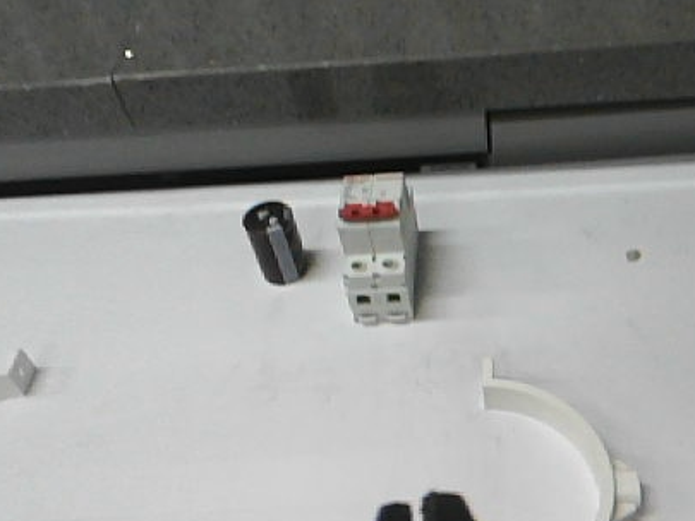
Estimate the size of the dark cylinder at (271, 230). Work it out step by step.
Physical span ≈ 5.0 cm
Edges: (262, 202), (290, 281)
Span in pixels = √((290 − 262)² + (281 − 202)²) = 84 px
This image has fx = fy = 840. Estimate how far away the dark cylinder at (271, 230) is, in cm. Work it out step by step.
Depth = focal length × physical span ÷ span in pixels = 840 × 5.0 ÷ 84 = 50.0 cm
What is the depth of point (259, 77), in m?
0.512
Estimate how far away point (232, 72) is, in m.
0.510
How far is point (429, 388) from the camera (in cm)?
45.7
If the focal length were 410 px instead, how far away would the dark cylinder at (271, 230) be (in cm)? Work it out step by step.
Depth = focal length × physical span ÷ span in pixels = 410 × 5.0 ÷ 84 = 24.4 cm
